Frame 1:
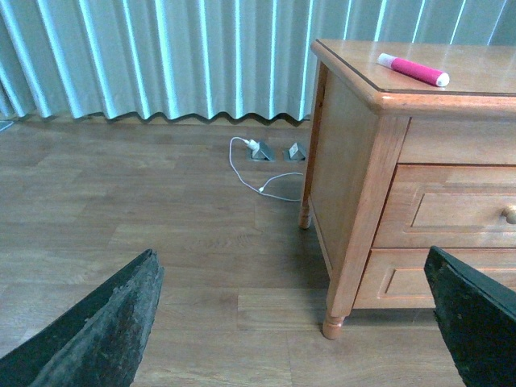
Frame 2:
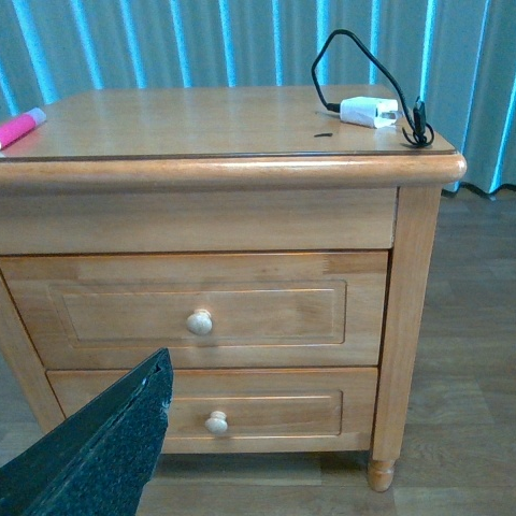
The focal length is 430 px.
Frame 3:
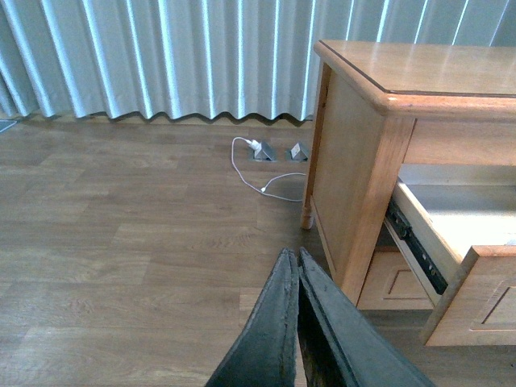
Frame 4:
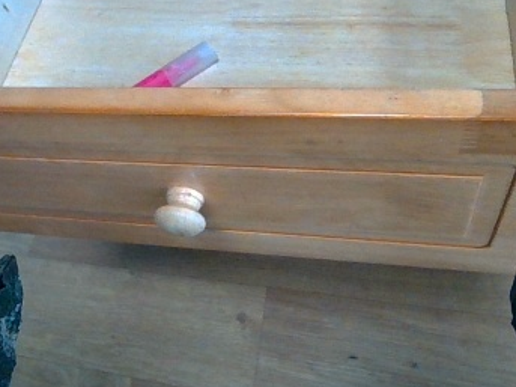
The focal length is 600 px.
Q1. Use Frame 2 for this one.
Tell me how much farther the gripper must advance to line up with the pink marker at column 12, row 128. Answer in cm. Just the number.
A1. 33.8

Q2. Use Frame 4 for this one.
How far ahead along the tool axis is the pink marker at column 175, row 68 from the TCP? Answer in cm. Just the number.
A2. 28.0

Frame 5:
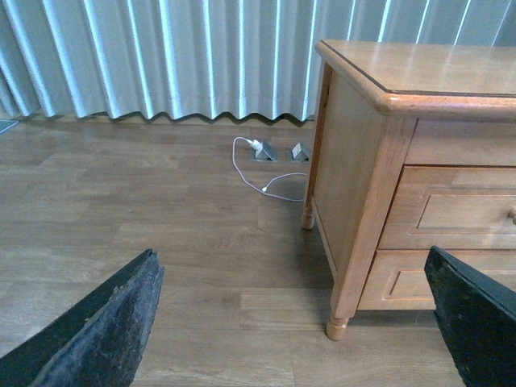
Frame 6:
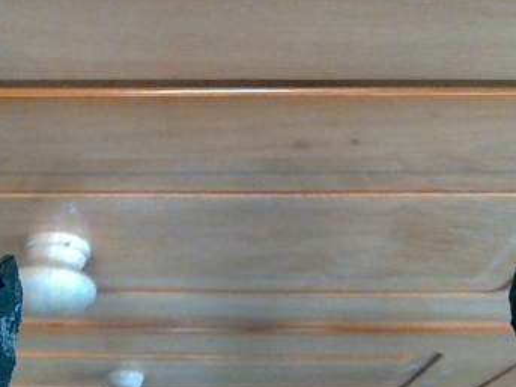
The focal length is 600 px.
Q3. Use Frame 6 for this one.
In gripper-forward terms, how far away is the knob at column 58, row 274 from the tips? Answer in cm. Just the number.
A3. 4.6

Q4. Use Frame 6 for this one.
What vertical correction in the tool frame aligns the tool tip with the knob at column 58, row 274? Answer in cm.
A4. down by 4.4

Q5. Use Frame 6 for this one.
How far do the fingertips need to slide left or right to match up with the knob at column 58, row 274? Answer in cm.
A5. left by 4.8

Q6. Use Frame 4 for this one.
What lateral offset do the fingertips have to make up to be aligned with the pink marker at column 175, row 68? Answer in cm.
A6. left by 2.8

